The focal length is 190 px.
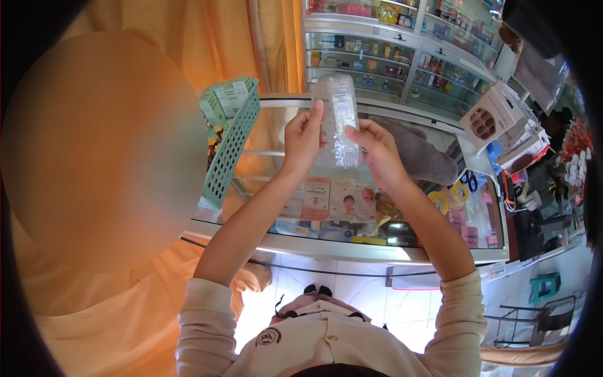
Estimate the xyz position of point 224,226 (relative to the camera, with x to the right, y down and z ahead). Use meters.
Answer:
(-0.117, 0.032, 0.262)

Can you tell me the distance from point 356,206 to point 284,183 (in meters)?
0.31

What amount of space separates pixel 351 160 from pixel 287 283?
113.3 centimetres

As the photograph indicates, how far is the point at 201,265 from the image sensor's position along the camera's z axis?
250 millimetres

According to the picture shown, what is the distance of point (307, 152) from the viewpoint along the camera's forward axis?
26.4 cm

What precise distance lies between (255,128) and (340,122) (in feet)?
2.65

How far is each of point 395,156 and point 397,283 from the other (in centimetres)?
107.1

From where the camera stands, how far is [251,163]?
3.177ft

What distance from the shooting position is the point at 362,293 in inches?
46.23

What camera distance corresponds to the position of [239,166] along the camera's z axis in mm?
955

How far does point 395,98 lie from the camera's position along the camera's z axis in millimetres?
1556

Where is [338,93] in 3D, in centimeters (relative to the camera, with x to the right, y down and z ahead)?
(4.9, -16.2, 24.8)

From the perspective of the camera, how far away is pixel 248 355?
0.18 metres

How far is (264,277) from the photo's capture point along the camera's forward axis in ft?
3.81

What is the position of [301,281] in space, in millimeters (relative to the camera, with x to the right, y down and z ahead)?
(-26, 521, 1218)

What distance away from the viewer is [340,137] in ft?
0.90

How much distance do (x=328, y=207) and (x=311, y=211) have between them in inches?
1.81
